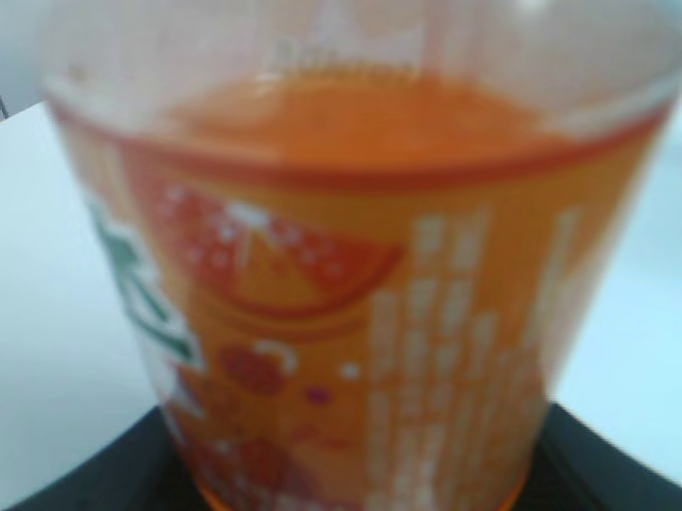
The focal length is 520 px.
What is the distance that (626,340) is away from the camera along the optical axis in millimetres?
207

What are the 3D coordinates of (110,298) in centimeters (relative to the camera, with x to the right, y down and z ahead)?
(-10.2, 2.7, 23.4)

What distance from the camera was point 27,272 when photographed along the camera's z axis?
0.814ft

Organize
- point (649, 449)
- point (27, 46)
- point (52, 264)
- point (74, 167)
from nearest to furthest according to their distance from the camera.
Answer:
1. point (649, 449)
2. point (52, 264)
3. point (74, 167)
4. point (27, 46)

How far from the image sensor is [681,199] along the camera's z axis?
27.4 centimetres

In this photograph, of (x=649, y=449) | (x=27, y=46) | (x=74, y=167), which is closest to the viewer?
(x=649, y=449)

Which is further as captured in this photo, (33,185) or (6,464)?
(33,185)

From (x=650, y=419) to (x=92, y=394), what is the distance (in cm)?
19.9

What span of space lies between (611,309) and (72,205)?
0.889 ft

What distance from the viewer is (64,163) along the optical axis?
32.1 cm

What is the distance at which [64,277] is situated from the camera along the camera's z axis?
0.802 ft

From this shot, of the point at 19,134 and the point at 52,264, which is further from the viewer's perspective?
the point at 19,134

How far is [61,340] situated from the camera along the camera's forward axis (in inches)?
8.50

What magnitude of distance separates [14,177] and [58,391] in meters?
0.171

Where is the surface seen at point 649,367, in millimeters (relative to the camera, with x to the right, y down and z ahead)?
(115, 48, 197)

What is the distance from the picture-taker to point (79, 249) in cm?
25.9

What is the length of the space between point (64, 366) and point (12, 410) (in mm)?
22

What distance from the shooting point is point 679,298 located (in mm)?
223

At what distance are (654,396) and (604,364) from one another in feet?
0.061

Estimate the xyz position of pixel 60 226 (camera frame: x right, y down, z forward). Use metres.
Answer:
(-0.145, -0.006, 0.274)

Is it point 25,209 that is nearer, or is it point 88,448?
point 88,448

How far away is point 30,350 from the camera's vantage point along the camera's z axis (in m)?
0.212

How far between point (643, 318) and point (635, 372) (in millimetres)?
29
